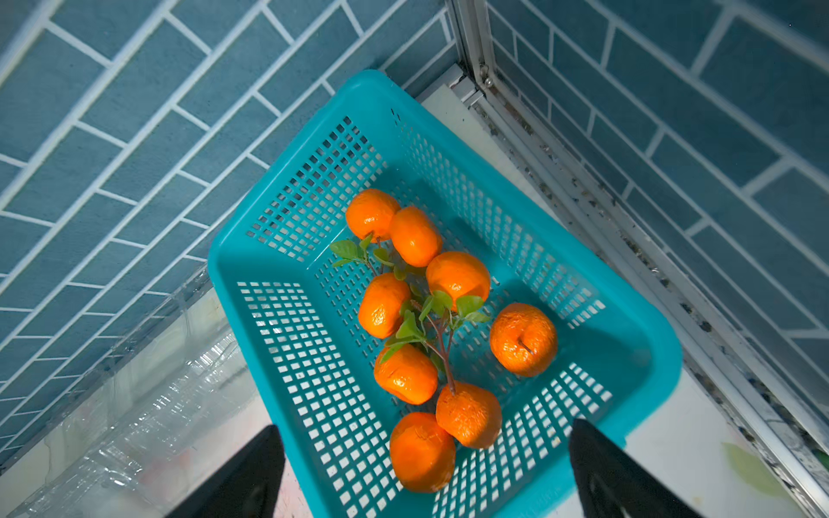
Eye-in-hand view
- from the fingertips, is the orange seen at x=421, y=446 under 0.094m away
Return JSON.
- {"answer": false}
- In image terms, is the teal basket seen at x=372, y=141 left of the end effector? Return JSON.
- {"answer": true}
- Along the direction of approach, how far does the teal basket lie ahead of the tips, in metres? No need to be exact. Return JSON.
- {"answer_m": 0.30}
